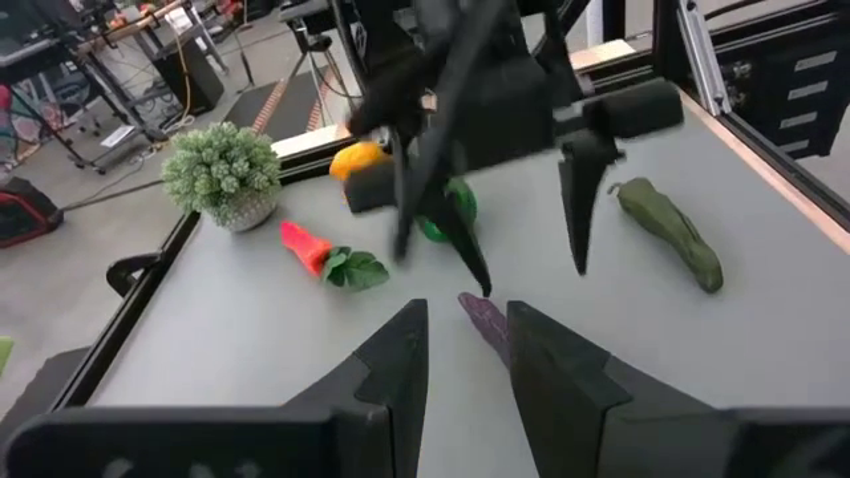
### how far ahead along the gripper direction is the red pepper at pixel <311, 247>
The red pepper at pixel <311, 247>: 346 mm.

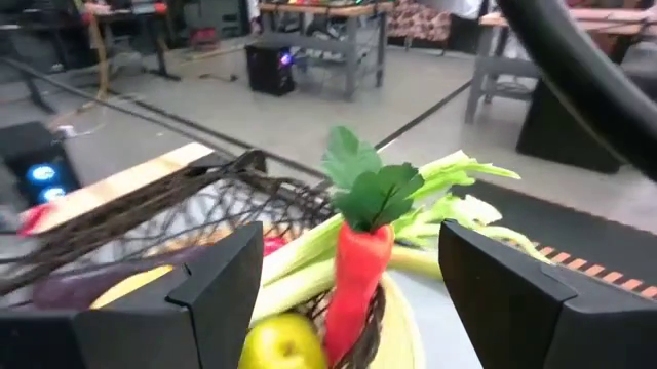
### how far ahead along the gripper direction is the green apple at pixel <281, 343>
The green apple at pixel <281, 343>: 92 mm.

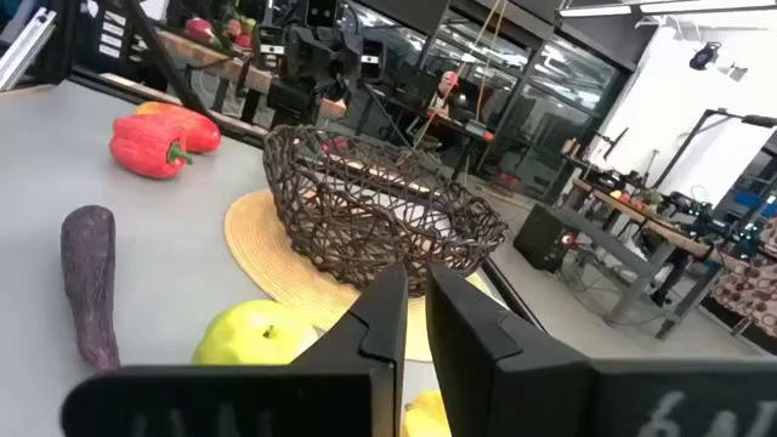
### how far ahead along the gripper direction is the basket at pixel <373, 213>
The basket at pixel <373, 213>: 248 mm.

